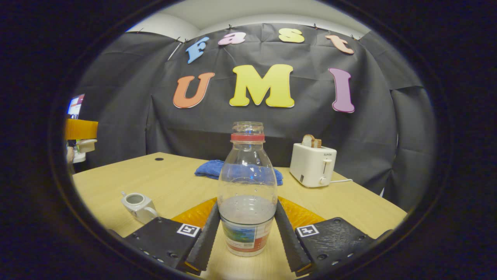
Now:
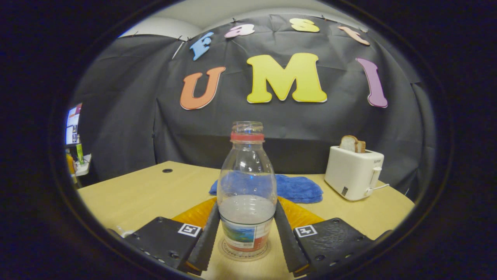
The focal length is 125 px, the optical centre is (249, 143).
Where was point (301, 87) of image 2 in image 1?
[273, 94]
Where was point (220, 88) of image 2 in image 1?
[208, 91]
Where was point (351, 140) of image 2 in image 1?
[309, 138]
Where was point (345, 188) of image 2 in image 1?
[302, 176]
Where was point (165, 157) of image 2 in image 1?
[155, 148]
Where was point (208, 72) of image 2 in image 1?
[199, 76]
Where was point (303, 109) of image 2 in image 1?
[273, 113]
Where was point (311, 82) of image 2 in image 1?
[282, 90]
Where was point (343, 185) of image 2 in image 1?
[301, 173]
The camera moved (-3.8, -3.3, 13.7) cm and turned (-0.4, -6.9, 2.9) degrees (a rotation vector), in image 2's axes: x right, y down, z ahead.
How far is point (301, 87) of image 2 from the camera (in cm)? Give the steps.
Match in image 1: (273, 94)
Lens distortion: too large to triangulate
Depth by eye ≈ 47.1 cm
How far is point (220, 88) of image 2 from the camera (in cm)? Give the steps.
Match in image 1: (208, 91)
Lens distortion: too large to triangulate
Depth by eye ≈ 65.2 cm
